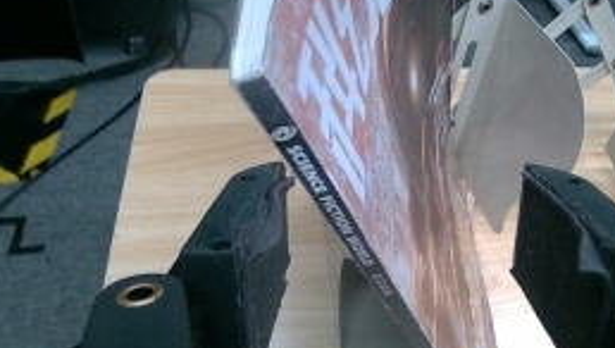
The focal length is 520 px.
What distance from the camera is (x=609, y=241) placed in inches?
2.76

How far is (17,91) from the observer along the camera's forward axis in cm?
136.7

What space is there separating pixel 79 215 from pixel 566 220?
1.18 m

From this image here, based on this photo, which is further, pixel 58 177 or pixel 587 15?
pixel 58 177

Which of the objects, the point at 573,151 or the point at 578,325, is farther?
the point at 573,151

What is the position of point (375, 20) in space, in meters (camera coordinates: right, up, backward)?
(0.024, 0.054, -0.182)

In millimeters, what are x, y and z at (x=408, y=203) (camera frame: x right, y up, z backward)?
(38, -11, -191)

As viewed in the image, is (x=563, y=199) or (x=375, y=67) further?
(x=375, y=67)

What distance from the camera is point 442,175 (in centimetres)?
28.5

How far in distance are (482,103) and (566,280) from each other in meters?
0.27

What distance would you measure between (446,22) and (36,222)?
1.08 m

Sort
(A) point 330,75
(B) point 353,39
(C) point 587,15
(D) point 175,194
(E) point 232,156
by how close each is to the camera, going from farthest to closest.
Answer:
(E) point 232,156
(D) point 175,194
(C) point 587,15
(B) point 353,39
(A) point 330,75

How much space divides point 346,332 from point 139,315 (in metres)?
0.26

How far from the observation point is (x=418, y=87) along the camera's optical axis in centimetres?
24.3

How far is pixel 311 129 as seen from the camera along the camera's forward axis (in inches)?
4.26

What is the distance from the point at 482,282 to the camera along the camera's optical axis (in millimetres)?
328

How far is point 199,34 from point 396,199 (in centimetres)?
158.8

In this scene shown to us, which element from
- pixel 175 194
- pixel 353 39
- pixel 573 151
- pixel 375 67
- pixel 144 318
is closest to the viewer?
pixel 144 318

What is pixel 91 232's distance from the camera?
3.641ft

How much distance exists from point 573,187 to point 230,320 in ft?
0.20

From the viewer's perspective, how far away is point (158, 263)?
1.119ft

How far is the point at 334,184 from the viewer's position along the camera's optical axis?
0.11 metres

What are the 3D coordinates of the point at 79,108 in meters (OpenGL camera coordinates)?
(-0.576, 0.167, -1.372)
